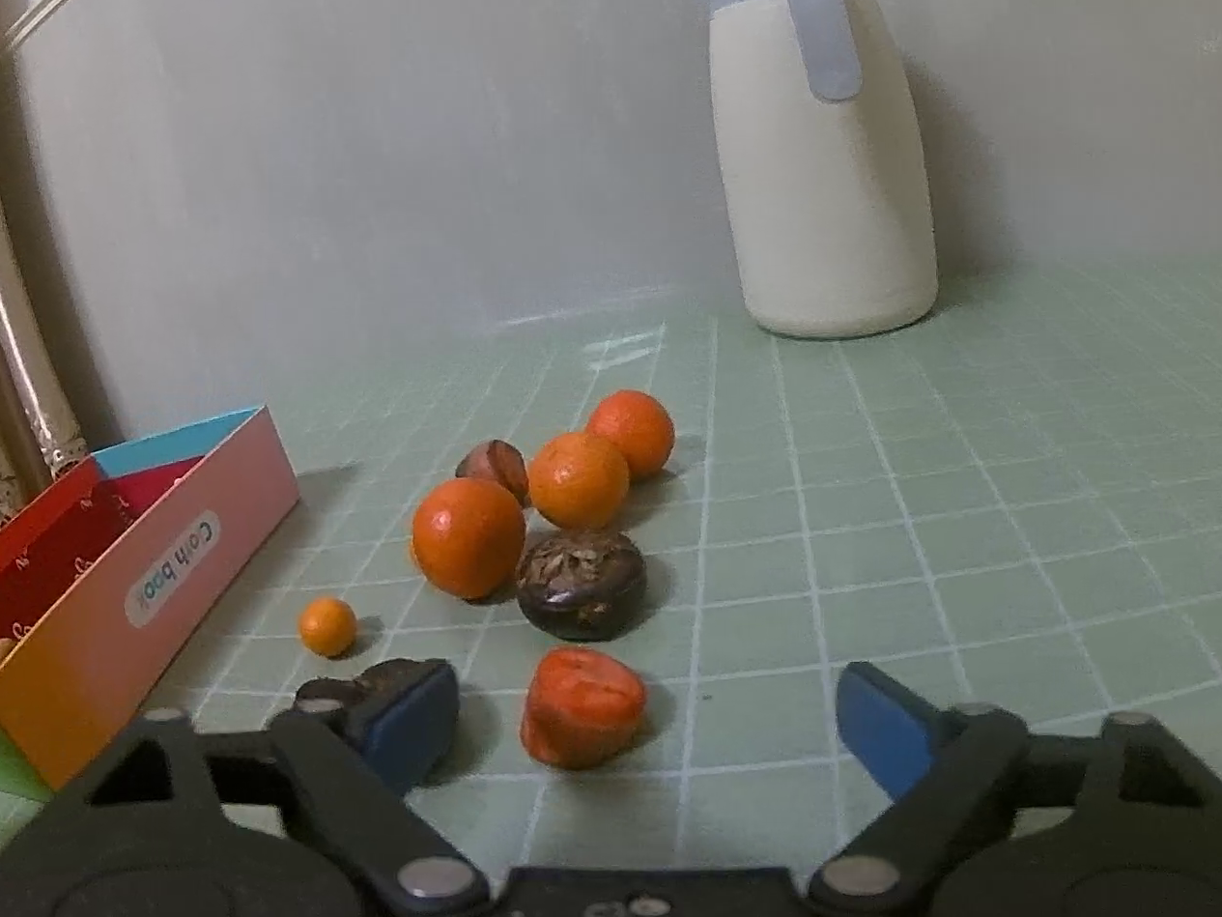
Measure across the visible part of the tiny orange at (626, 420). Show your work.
Real size ≈ 3.7 cm
Opposite edges: (605, 397), (665, 462)
Apparent size = √((665 - 605)² + (462 - 397)²) = 88 px
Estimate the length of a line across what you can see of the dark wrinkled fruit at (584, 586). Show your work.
Real size ≈ 4.0 cm
Opposite edges: (517, 586), (645, 586)
Apparent size = 645 - 517 = 128 px
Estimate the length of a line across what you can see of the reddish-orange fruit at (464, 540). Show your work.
Real size ≈ 4.1 cm
Opposite edges: (446, 591), (487, 480)
Apparent size = √((487 - 446)² + (591 - 480)²) = 118 px
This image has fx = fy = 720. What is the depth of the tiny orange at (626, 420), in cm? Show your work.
Distance from the camera = focal length × real size / apparent size = 720 × 3.7 / 88 = 30.3 cm
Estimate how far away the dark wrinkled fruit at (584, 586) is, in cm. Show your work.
Distance from the camera = focal length × real size / apparent size = 720 × 4.0 / 128 = 22.5 cm
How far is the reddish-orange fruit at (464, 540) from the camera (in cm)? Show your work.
Distance from the camera = focal length × real size / apparent size = 720 × 4.1 / 118 = 25.0 cm
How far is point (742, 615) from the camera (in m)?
0.219
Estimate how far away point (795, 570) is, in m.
0.232
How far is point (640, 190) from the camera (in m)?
0.507
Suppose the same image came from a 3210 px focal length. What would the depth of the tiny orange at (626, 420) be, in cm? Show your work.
Distance from the camera = focal length × real size / apparent size = 3210 × 3.7 / 88 = 135.0 cm
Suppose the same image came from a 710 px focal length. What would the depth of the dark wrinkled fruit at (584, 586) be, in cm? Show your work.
Distance from the camera = focal length × real size / apparent size = 710 × 4.0 / 128 = 22.2 cm
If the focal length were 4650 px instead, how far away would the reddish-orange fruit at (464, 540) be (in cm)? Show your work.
Distance from the camera = focal length × real size / apparent size = 4650 × 4.1 / 118 = 161.6 cm
